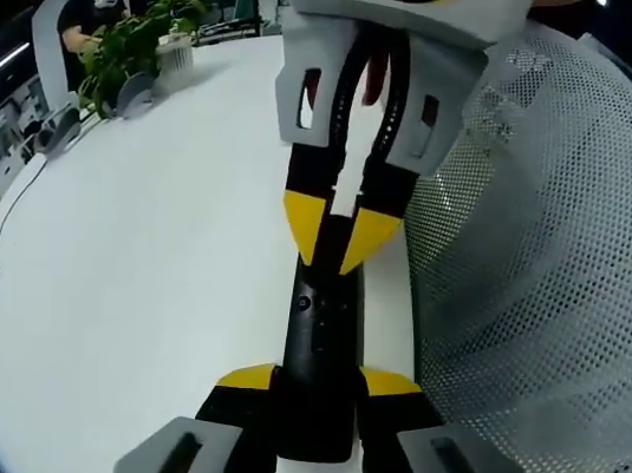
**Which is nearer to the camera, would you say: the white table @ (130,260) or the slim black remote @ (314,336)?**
the slim black remote

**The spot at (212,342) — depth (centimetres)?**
about 13 centimetres

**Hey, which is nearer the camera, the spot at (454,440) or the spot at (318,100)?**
the spot at (454,440)

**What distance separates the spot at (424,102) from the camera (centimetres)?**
about 8 centimetres

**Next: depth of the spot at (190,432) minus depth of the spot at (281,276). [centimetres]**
about -11 centimetres

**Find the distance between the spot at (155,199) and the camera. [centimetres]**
about 20 centimetres

